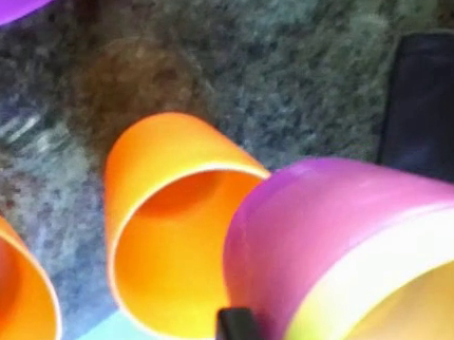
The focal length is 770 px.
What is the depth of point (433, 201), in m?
0.147
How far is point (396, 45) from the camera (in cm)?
34.6
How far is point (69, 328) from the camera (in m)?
0.398
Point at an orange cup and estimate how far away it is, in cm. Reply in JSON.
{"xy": [162, 219], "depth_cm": 36.3}
